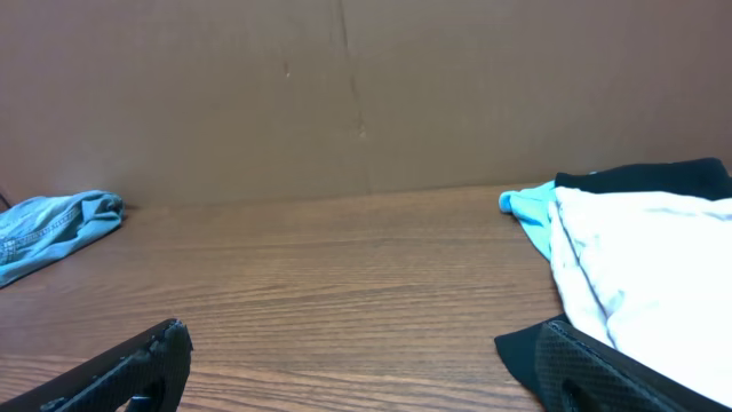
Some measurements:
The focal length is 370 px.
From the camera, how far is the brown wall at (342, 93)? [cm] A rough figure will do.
Roughly 57 centimeters
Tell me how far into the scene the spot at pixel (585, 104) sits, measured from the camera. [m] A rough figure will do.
Roughly 0.53 meters
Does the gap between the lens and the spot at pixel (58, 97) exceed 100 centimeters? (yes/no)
No
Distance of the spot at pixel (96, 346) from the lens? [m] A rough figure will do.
Roughly 0.40 meters
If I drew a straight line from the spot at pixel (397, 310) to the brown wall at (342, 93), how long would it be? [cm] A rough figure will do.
Roughly 35 centimeters
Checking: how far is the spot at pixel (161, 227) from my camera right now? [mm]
Roughly 663 millimeters
